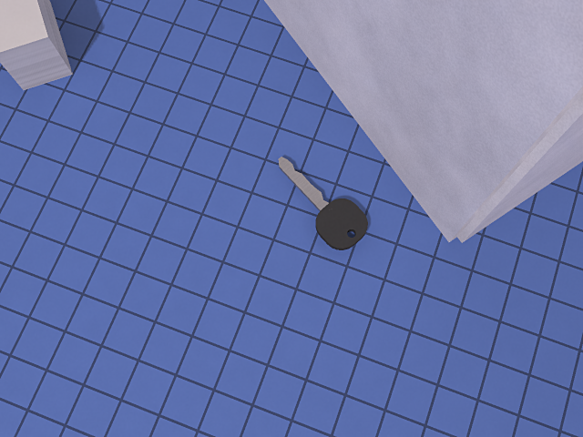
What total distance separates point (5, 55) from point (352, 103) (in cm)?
16.0

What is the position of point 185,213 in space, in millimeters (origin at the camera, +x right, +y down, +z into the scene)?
(-50, -2, 303)

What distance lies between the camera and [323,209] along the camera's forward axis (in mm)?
299

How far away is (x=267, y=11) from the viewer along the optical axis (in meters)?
0.335

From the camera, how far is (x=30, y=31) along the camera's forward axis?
11.60 inches

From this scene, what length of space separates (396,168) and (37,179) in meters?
0.170

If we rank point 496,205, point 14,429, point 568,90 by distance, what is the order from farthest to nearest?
point 14,429 > point 496,205 > point 568,90

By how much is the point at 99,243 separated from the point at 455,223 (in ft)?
0.526

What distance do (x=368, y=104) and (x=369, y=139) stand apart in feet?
0.090

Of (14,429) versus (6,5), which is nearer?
(14,429)

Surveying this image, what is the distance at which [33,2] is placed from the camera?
29.9 centimetres

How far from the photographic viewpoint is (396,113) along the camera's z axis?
0.267 meters

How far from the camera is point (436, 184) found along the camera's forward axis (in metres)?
0.272

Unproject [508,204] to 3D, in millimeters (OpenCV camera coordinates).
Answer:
(91, -6, 271)

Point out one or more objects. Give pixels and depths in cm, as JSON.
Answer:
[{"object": "key", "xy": [331, 213], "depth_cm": 29.9}]

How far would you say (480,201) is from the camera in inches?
9.62

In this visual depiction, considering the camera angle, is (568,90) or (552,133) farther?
(552,133)

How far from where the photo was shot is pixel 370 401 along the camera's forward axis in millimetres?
278
